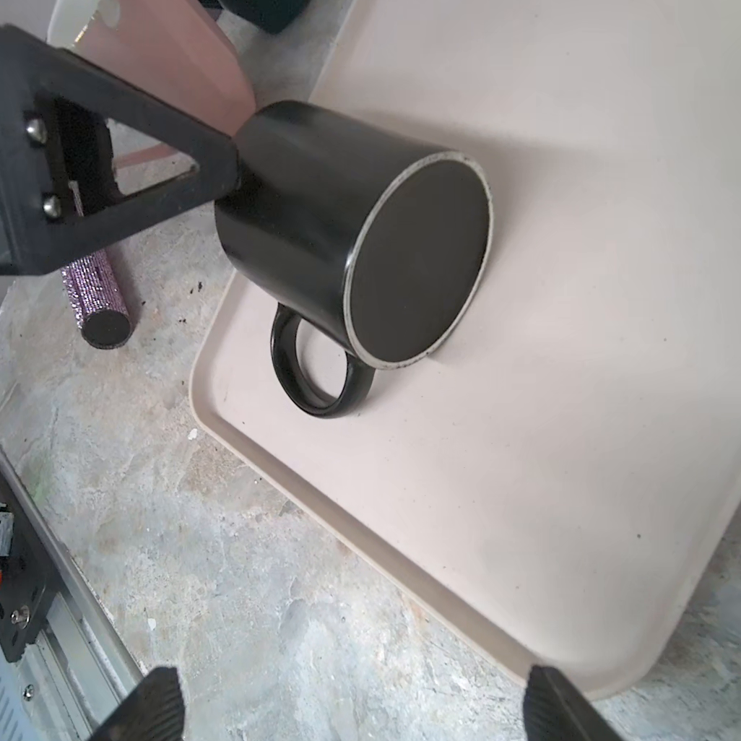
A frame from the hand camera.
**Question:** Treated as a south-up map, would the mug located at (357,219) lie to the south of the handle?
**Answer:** yes

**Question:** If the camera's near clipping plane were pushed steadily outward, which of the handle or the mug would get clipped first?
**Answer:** the mug

